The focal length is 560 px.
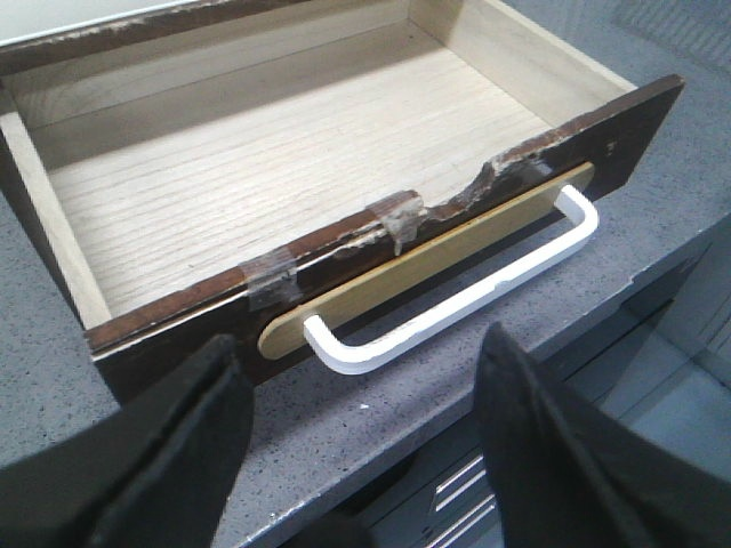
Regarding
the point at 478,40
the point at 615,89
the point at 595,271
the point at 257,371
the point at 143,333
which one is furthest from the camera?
the point at 595,271

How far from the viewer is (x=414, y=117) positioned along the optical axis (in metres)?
0.385

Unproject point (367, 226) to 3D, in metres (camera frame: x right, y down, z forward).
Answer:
(0.000, -0.009, 0.225)

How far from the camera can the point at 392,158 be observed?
13.99 inches

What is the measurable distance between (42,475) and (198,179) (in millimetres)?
287

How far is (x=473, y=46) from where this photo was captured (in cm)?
41.8

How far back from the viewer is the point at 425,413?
0.367 metres

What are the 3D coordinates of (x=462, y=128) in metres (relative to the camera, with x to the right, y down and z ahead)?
(0.064, -0.081, 0.378)

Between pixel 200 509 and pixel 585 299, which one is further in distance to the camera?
pixel 585 299

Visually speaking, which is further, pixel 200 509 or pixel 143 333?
pixel 143 333

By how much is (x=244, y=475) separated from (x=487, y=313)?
7.94 inches

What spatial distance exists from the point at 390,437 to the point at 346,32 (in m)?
0.305

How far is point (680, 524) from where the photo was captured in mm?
59

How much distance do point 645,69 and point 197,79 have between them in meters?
0.519

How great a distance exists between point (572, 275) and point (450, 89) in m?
0.174

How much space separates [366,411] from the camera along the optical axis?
36.7cm

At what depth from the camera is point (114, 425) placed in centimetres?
7.8

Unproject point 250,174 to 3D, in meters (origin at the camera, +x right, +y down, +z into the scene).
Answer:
(-0.071, -0.046, 0.342)

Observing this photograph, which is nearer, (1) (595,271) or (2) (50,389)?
(2) (50,389)

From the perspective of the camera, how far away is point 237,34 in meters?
0.396

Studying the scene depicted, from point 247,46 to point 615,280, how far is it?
0.329 m

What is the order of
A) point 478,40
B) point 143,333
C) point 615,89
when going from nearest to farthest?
point 143,333, point 615,89, point 478,40

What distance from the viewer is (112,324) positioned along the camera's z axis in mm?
185
